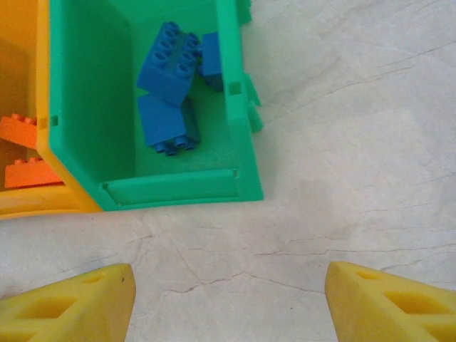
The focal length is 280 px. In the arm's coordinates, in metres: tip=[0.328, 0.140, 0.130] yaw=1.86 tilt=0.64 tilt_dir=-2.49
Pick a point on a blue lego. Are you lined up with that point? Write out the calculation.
Blue lego: pixel (167, 74)
Going straight down, the gripper lands at: (271, 240)
Offset right in the picture ≈ -0.054 m
Offset up in the picture ≈ 0.108 m
Picture right, in the arm's axes = (cos(yaw), sin(yaw)) = (cos(1.86), sin(1.86)) = (-0.285, 0.958)
Picture up, in the arm's axes = (-sin(yaw), cos(yaw)) = (-0.958, -0.285)
Move = offset right × picture right + offset up × picture up = -0.054 × (-0.285, 0.958) + 0.108 × (-0.958, -0.285) = (-0.088, -0.083) m
New position = tip + move = (0.328, 0.140) + (-0.088, -0.083) = (0.240, 0.057) m
Distance to move = √((-0.088)² + (-0.083)²) = 0.121 m
Lined up (within 0.02 m)? 0.121 ≥ 0.02, so no
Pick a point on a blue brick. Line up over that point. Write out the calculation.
Blue brick: pixel (209, 69)
Going straight down, the gripper lands at: (271, 240)
Offset right in the picture ≈ -0.034 m
Offset up in the picture ≈ 0.119 m
Picture right, in the arm's axes = (cos(yaw), sin(yaw)) = (cos(1.86), sin(1.86)) = (-0.285, 0.958)
Picture up, in the arm's axes = (-sin(yaw), cos(yaw)) = (-0.958, -0.285)
Move = offset right × picture right + offset up × picture up = -0.034 × (-0.285, 0.958) + 0.119 × (-0.958, -0.285) = (-0.104, -0.066) m
New position = tip + move = (0.328, 0.140) + (-0.104, -0.066) = (0.224, 0.074) m
Distance to move = √((-0.104)² + (-0.066)²) = 0.123 m
Lined up to begin with (within 0.02 m)? 0.123 ≥ 0.02, so no
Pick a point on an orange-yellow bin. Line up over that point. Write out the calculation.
Orange-yellow bin: pixel (24, 18)
Going straight down, the gripper lands at: (271, 240)
Offset right in the picture ≈ -0.191 m
Offset up in the picture ≈ 0.184 m
Picture right, in the arm's axes = (cos(yaw), sin(yaw)) = (cos(1.86), sin(1.86)) = (-0.285, 0.958)
Picture up, in the arm's axes = (-sin(yaw), cos(yaw)) = (-0.958, -0.285)
Move = offset right × picture right + offset up × picture up = -0.191 × (-0.285, 0.958) + 0.184 × (-0.958, -0.285) = (-0.122, -0.235) m
New position = tip + move = (0.328, 0.140) + (-0.122, -0.235) = (0.206, -0.095) m
Distance to move = √((-0.122)² + (-0.235)²) = 0.265 m
Lined up to begin with (within 0.02 m)? 0.265 ≥ 0.02, so no
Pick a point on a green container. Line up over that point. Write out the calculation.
Green container: pixel (102, 38)
Going straight down, the gripper lands at: (271, 240)
Offset right in the picture ≈ -0.115 m
Offset up in the picture ≈ 0.151 m
Picture right, in the arm's axes = (cos(yaw), sin(yaw)) = (cos(1.86), sin(1.86)) = (-0.285, 0.958)
Picture up, in the arm's axes = (-sin(yaw), cos(yaw)) = (-0.958, -0.285)
Move = offset right × picture right + offset up × picture up = -0.115 × (-0.285, 0.958) + 0.151 × (-0.958, -0.285) = (-0.112, -0.153) m
New position = tip + move = (0.328, 0.140) + (-0.112, -0.153) = (0.216, -0.013) m
Distance to move = √((-0.112)² + (-0.153)²) = 0.190 m
Lined up to begin with (within 0.02 m)? 0.190 ≥ 0.02, so no
